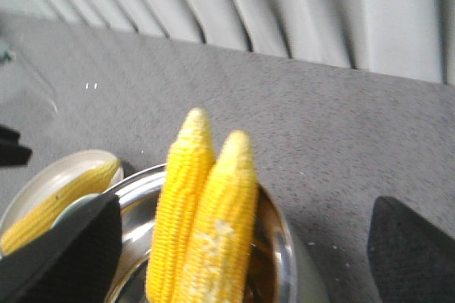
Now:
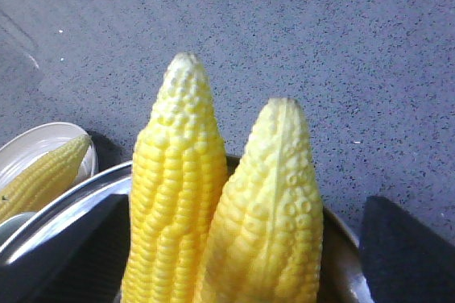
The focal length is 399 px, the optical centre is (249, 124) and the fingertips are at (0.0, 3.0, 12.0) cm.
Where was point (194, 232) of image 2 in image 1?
[195, 193]
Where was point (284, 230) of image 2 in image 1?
[238, 186]
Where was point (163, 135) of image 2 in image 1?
[185, 144]
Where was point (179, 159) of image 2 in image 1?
[192, 156]
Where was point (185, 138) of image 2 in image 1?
[196, 146]
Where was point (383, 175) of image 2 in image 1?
[314, 193]
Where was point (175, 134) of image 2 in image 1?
[191, 144]
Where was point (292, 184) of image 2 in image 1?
[243, 167]
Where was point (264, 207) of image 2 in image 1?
[229, 175]
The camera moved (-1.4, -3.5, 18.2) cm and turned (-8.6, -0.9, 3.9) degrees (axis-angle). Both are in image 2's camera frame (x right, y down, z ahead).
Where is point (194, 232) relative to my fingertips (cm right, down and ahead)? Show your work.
Match in image 1: (195, 193)
Lens distortion: small
Corrected for the turn = (195, 193) rotated by (8.6, 0.9, -3.9) degrees = (205, 136)
Parallax in y = 136 - 232 = -96 px
Pixels from centre = 136 - 124 = 12 px
Depth = (focal length * move down - pixels from centre * move ahead) / parallax = (399 * (-3.5) - 12 * 18.2) / (-96) = (-1396.5 - 218.4) / (-96) = -1614.9 / (-96) = 16.8 cm
Right of the camera = (x - centre x) * depth / focal length = (194 - 249) * 16.8 / 399 = -2.3 cm
Down from the camera = (y - centre y) * depth / focal length = (232 - 124) * 16.8 / 399 = 4.5 cm
Offset = (right, down, depth) - fingertips = (-2.3, 4.5, 16.8) - (0.0, 3.0, 12.0) = (-2.3, 1.5, 4.8) cm
Between the fingers? no
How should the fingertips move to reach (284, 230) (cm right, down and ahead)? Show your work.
Match in image 1: (238, 186)
Lens distortion: small
Corrected for the turn = (238, 186) rotated by (8.6, 0.9, -3.9) degrees = (247, 126)
Parallax in y = 126 - 230 = -104 px
Pixels from centre = 126 - 124 = 2 px
Depth = (focal length * move down - pixels from centre * move ahead) / parallax = (399 * (-3.5) - 2 * 18.2) / (-104) = (-1396.5 - 36.4) / (-104) = -1432.9 / (-104) = 13.8 cm
Right of the camera = (x - centre x) * depth / focal length = (284 - 249) * 13.8 / 399 = 1.2 cm
Down from the camera = (y - centre y) * depth / focal length = (230 - 124) * 13.8 / 399 = 3.7 cm
Offset = (right, down, depth) - fingertips = (1.2, 3.7, 13.8) - (0.0, 3.0, 12.0) = (1.2, 0.7, 1.8) cm
Between the fingers? maybe
